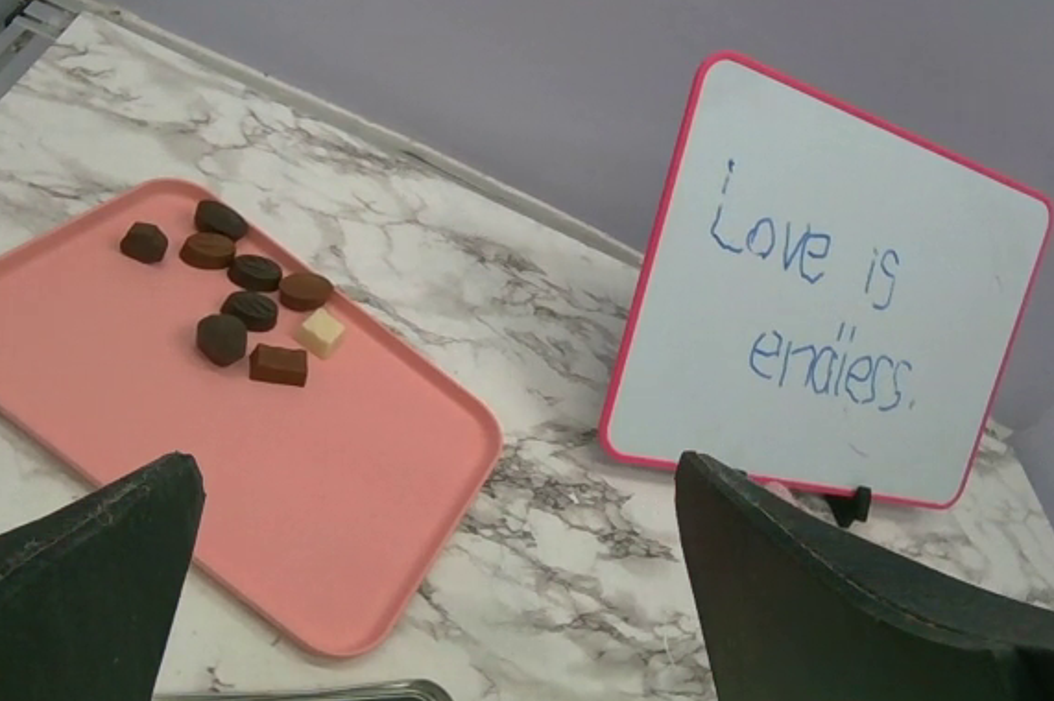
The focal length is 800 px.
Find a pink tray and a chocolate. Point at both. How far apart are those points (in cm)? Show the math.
Pink tray: pixel (349, 460), depth ~ 50.0 cm
Chocolate: pixel (143, 244), depth ~ 50.7 cm
Offset in the image plane ~ 19.0 cm
Depth offset = 50.7 - 50.0 = 0.7 cm
Distance = sqrt(offset in the image plane**2 + depth offset**2) = sqrt(19.0**2 + 0.7**2) = 19.0 cm
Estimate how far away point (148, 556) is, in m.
0.124
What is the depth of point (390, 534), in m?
0.482
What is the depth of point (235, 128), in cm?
64.2
